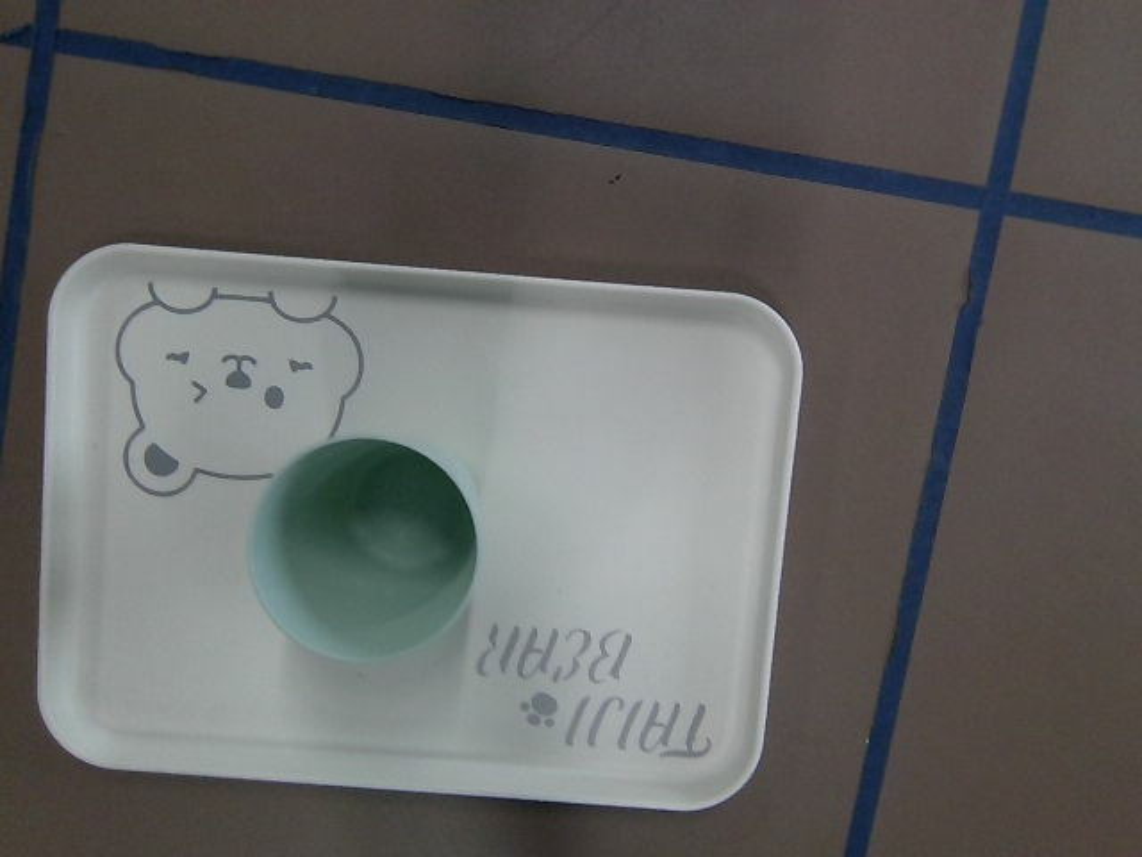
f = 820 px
- the cream rectangular bear-print tray at (x=616, y=418) how wide
I need it in meters.
- ~0.311 m.
- How far from the camera would you say the cream rectangular bear-print tray at (x=616, y=418) is in meters?
- ~0.352 m.
